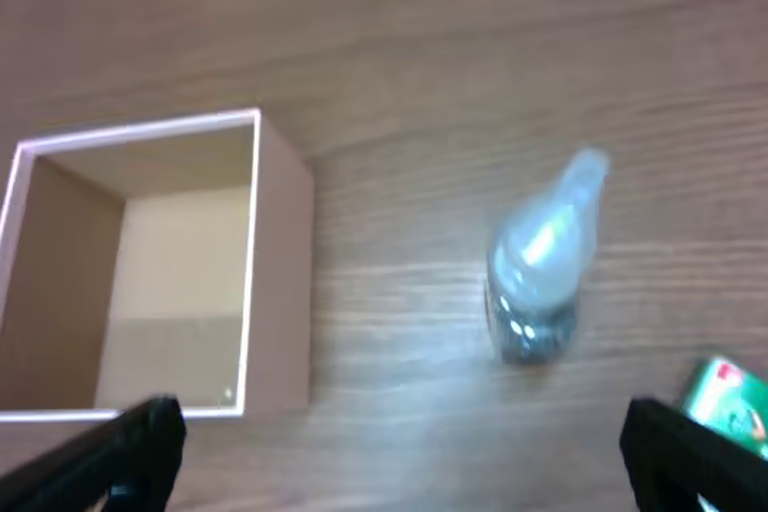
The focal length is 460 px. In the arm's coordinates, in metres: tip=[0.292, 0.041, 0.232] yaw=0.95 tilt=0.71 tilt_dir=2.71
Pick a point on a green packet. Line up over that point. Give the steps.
Green packet: at (744, 406)
Going straight down, the gripper lands at: (451, 394)
Offset right in the picture ≈ 0.174 m
Offset up in the picture ≈ -0.004 m
Picture right, in the arm's axes = (cos(yaw), sin(yaw)) = (cos(0.95), sin(0.95)) = (0.582, 0.813)
Picture up, in the arm's axes = (-sin(yaw), cos(yaw)) = (-0.813, 0.582)
Move = offset right × picture right + offset up × picture up = 0.174 × (0.582, 0.813) + (-0.004) × (-0.813, 0.582) = (0.105, 0.139) m
Goal = tip + move = (0.292, 0.041) + (0.105, 0.139) = (0.397, 0.180) m
Length of the move = √(0.105² + 0.139²) = 0.174 m
Lined up already (within 0.02 m)? 0.174 ≥ 0.02, so no
